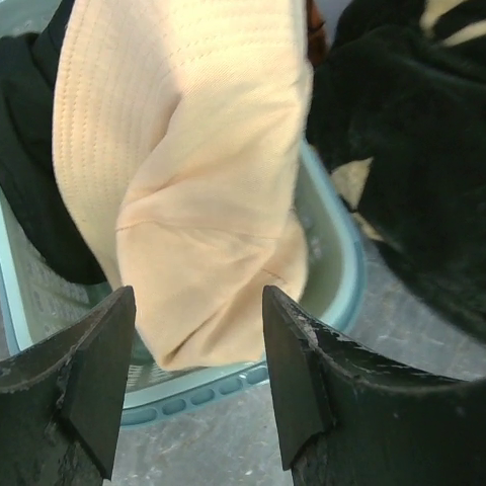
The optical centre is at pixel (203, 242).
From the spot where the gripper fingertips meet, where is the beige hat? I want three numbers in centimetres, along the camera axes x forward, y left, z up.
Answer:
(0.9, 0.6, 7.8)
